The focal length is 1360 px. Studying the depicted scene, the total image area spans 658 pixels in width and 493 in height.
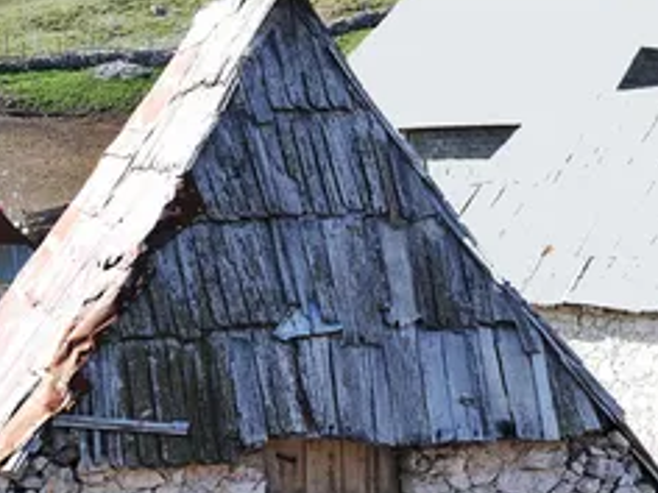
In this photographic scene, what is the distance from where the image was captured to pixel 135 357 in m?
10.1

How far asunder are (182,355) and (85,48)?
2056 inches

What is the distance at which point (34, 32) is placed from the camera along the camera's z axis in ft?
223

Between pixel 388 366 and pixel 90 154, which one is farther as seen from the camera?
pixel 90 154

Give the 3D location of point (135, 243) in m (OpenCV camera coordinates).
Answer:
(-1.44, -0.02, 10.35)

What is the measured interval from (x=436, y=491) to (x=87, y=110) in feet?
138

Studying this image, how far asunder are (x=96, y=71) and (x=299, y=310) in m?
46.1

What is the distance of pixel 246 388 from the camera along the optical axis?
10.2 m

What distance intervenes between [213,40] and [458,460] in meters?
4.31

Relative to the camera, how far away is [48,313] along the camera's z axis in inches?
443

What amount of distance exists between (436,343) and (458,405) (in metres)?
0.53

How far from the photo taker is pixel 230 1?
12.4 m

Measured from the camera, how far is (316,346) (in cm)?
1041

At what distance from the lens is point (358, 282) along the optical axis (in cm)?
1067

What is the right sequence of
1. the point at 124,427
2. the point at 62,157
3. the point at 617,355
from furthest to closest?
the point at 62,157 → the point at 617,355 → the point at 124,427

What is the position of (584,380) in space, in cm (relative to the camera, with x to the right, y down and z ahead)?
(202, 106, 1061)

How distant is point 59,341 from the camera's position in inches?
406

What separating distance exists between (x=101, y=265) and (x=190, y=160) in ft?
3.68

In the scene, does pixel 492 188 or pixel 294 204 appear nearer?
pixel 294 204

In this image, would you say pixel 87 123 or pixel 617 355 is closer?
pixel 617 355

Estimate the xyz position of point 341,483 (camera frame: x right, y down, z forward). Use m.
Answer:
(0.10, 1.88, 10.78)

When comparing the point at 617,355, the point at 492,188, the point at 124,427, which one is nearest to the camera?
the point at 124,427

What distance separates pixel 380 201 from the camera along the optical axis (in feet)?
35.9
